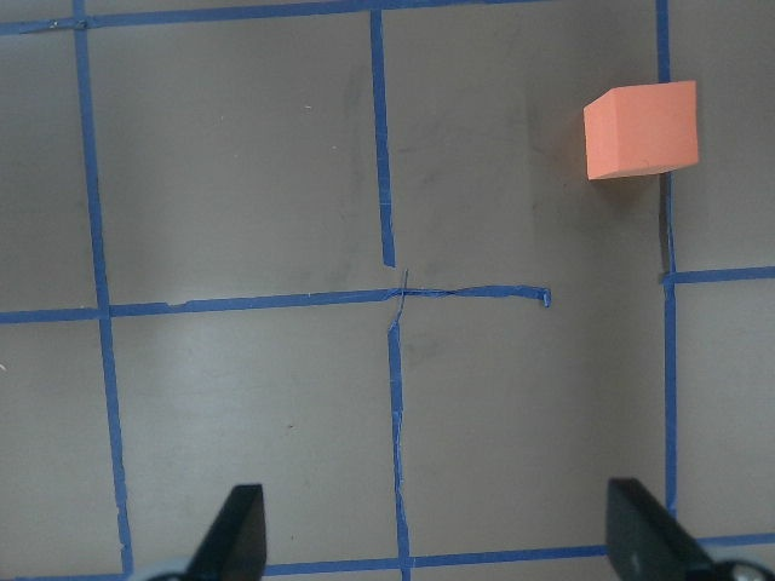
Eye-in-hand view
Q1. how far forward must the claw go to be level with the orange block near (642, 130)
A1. Roughly 0.269 m ahead of the tips.

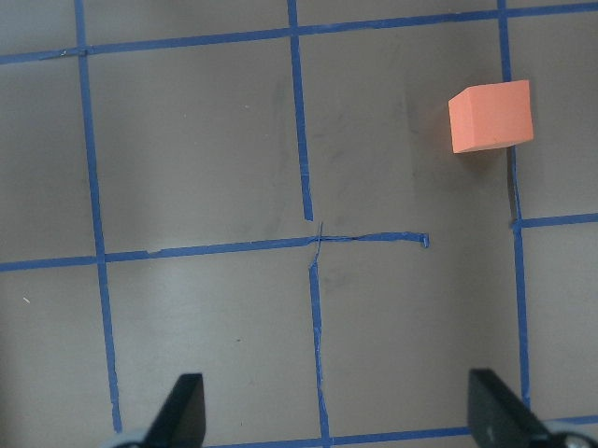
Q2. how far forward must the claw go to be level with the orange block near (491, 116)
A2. Roughly 0.290 m ahead of the tips.

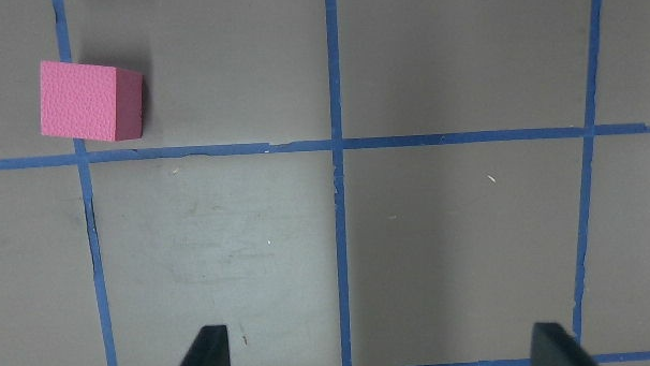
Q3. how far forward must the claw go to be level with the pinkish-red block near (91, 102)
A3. Roughly 0.257 m ahead of the tips.

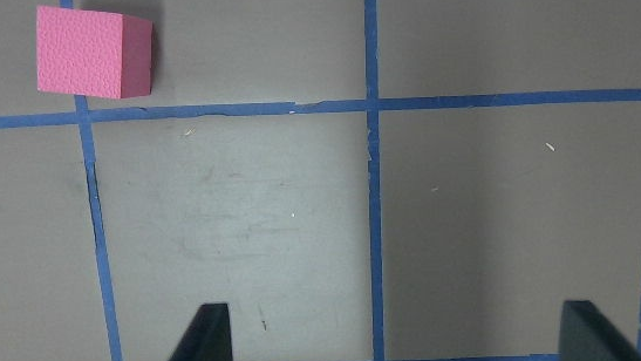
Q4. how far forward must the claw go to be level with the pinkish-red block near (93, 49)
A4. Roughly 0.241 m ahead of the tips.

